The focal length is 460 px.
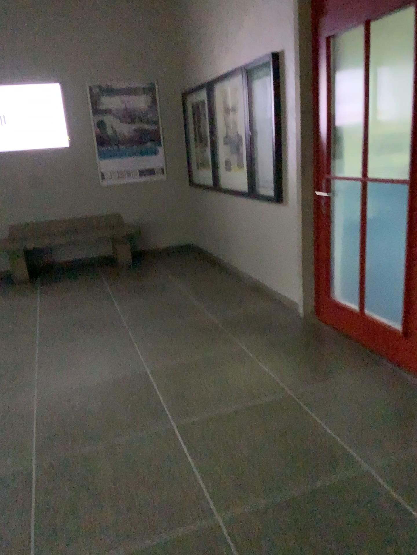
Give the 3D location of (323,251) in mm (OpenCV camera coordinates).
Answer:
(859, -148, 3412)

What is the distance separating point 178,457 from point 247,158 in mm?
2833

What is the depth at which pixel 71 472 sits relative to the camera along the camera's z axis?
2.12 metres

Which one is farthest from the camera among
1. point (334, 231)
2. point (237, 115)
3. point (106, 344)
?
point (237, 115)

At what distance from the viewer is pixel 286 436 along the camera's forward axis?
7.40 ft

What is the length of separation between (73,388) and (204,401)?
86 cm

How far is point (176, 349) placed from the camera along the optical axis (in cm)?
333

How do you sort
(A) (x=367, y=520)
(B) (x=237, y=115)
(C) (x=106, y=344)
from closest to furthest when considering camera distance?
(A) (x=367, y=520)
(C) (x=106, y=344)
(B) (x=237, y=115)

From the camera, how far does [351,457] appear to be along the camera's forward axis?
2.07 metres

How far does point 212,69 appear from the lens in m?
4.75

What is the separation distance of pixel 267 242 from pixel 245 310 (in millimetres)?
647

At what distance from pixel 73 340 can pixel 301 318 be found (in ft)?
5.97

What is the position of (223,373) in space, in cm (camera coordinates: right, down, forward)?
(10, 64, 292)

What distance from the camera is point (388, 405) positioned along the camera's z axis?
2430 millimetres

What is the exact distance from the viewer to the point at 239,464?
209 centimetres

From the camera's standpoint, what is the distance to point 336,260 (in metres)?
3.29

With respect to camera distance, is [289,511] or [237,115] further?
[237,115]

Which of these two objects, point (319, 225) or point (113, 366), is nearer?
point (113, 366)

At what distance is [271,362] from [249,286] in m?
1.66

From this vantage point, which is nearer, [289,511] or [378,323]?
[289,511]

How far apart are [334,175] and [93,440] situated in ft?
7.38

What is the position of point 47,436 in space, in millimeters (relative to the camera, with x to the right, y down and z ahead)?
(-838, 863, 2418)

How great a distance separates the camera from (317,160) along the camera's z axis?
327cm
